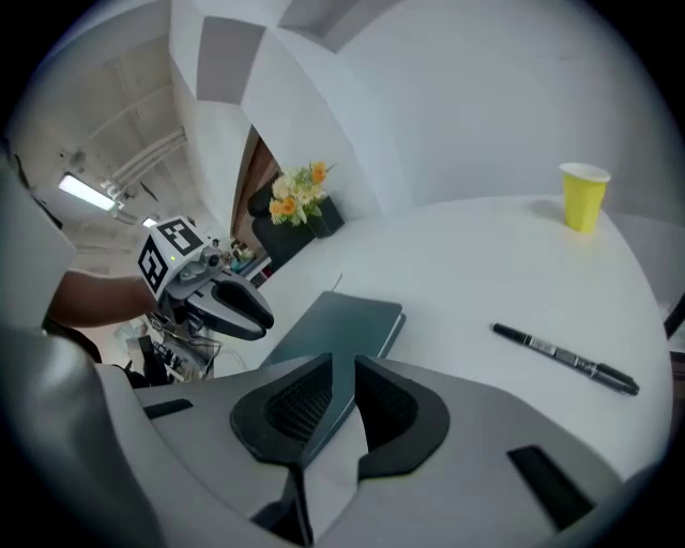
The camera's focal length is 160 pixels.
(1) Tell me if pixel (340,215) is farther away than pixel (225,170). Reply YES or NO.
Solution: NO
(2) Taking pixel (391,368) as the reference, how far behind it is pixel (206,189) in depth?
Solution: Roughly 1.972 metres.
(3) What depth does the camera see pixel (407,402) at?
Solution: Depth: 0.059 metres.
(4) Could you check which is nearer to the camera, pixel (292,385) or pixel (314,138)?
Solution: Pixel (292,385), it seems.
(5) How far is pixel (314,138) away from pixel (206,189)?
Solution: roughly 2.945 metres
